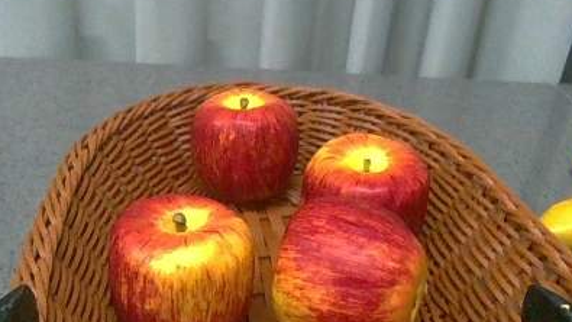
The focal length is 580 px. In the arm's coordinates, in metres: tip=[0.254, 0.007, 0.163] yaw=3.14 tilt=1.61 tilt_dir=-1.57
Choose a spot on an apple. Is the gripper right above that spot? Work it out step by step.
Apple: at (352, 264)
Going straight down, the gripper lands: below the image
Gap right in the image ~ 0.050 m
Gap up in the image ~ 0.113 m
Image right, in the arm's axes = (cos(yaw), sin(yaw)) = (cos(3.14), sin(3.14)) = (-1.000, 0.002)
Image up, in the arm's axes = (-sin(yaw), cos(yaw)) = (-0.002, -1.000)
Move = gap right * image right + gap up * image up = 0.050 * (-1.000, 0.002) + 0.113 * (-0.002, -1.000) = (-0.050, -0.113) m
New position = tip + move = (0.254, 0.007) + (-0.050, -0.113) = (0.204, -0.106) m
Distance to move = sqrt((-0.050)**2 + (-0.113)**2) = 0.124 m
Lined up (within 0.02 m)? 0.124 >= 0.02, so no
